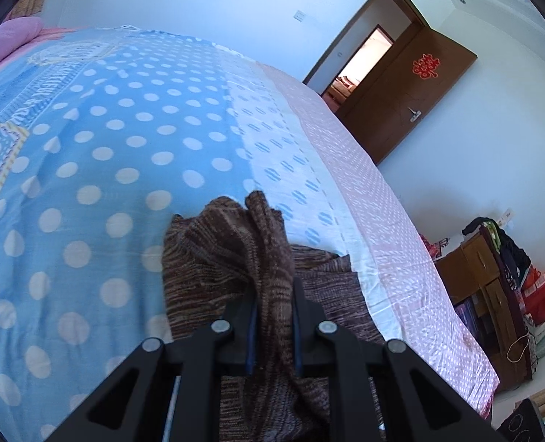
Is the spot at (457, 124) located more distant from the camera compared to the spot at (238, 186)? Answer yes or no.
yes
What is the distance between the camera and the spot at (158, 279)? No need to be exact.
19 centimetres
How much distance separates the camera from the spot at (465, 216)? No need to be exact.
148 centimetres
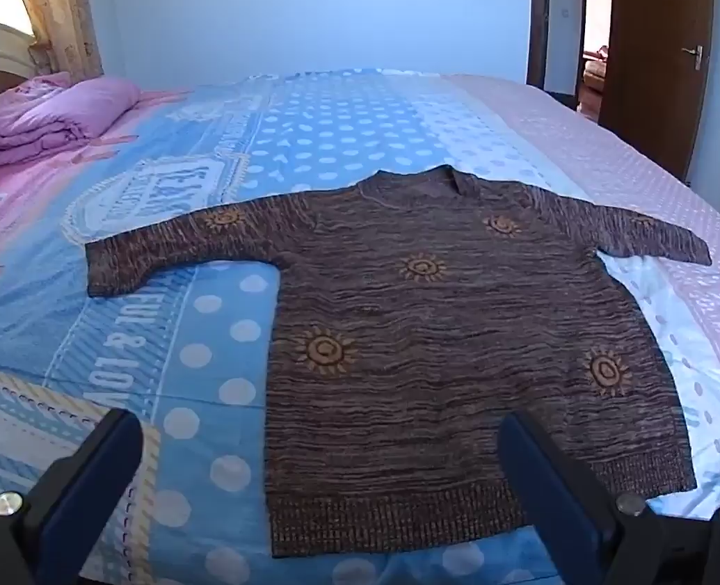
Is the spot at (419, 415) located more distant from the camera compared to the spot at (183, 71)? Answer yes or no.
no
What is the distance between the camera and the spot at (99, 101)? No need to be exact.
100 centimetres
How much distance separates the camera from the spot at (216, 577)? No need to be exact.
23 centimetres
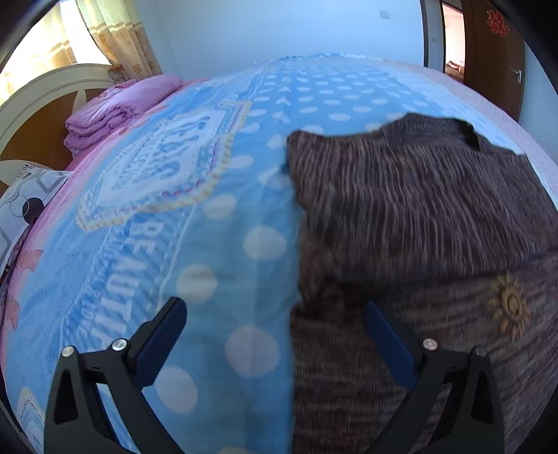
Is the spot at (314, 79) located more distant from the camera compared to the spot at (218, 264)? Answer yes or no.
yes
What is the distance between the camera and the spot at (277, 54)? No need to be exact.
140 centimetres
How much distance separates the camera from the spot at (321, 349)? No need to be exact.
10 centimetres
